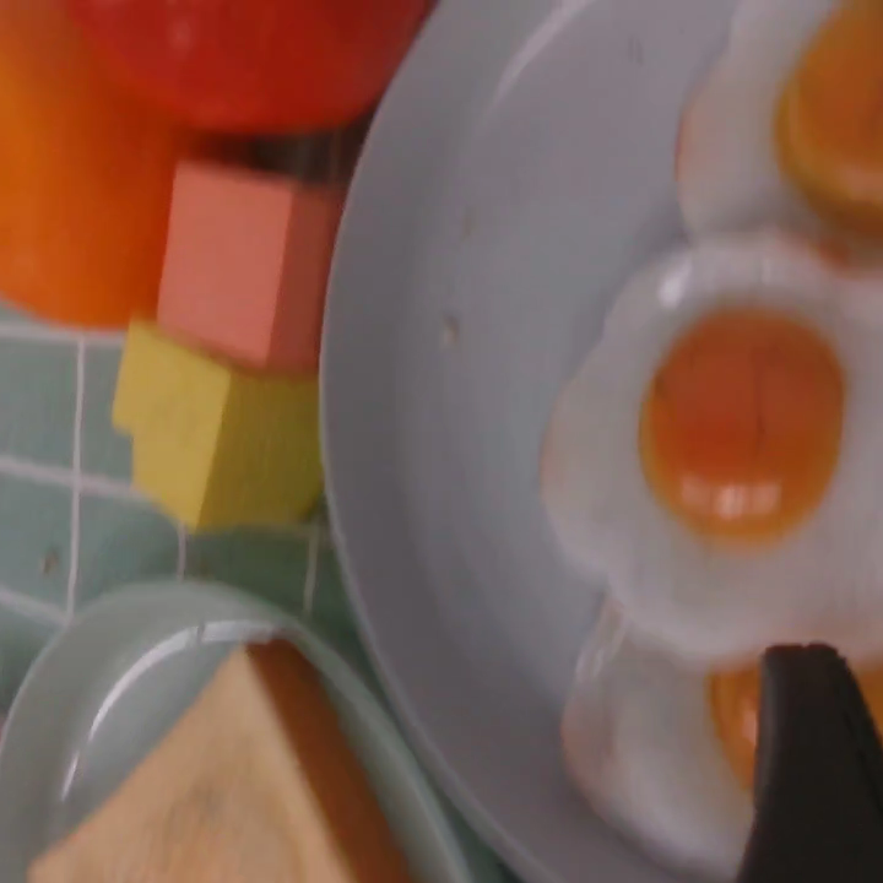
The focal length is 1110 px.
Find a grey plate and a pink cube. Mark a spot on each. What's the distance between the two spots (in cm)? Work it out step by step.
Grey plate: at (510, 210), depth ≈ 22.1 cm
Pink cube: at (254, 222), depth ≈ 22.3 cm
Difference in the image plane ≈ 5.1 cm
Depth difference = 22.3 - 22.1 = 0.2 cm
Straight-line distance = √(difference in the image plane² + depth difference²) = √(5.1² + 0.2²) = 5.1 cm
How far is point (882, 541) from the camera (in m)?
0.17
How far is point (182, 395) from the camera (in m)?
0.23
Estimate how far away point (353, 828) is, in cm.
24.2
